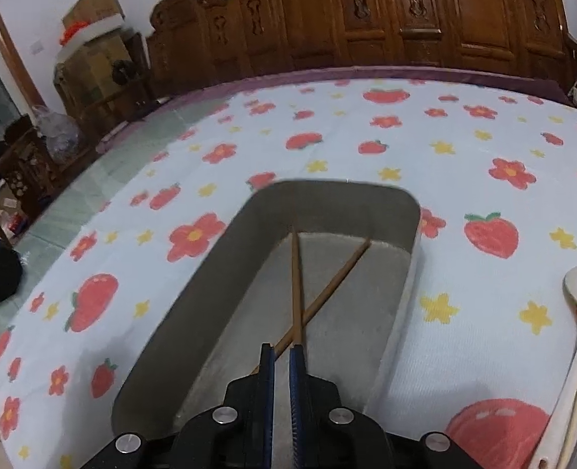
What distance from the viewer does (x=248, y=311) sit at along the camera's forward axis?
0.22m

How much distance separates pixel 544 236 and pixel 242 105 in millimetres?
592

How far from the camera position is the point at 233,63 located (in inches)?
53.61

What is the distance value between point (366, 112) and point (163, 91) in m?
1.67

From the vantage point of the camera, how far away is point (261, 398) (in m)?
0.08

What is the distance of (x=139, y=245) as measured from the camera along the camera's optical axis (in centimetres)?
33.0

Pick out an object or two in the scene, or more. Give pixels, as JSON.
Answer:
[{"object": "metal tray", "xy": [402, 301]}]

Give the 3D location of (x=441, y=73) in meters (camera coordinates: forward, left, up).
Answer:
(0.852, -0.507, 0.559)

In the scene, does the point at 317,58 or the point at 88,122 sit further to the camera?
the point at 88,122

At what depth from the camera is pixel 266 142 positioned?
0.43 meters

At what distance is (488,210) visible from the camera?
0.23 metres

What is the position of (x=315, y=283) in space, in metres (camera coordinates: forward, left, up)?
(0.220, -0.019, -0.035)

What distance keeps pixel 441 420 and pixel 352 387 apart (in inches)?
2.20

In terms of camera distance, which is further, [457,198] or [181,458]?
[457,198]

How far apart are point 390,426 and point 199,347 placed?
130 mm

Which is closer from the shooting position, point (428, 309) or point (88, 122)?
point (428, 309)

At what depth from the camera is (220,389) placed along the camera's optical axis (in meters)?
0.17

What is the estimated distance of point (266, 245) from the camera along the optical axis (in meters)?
0.25
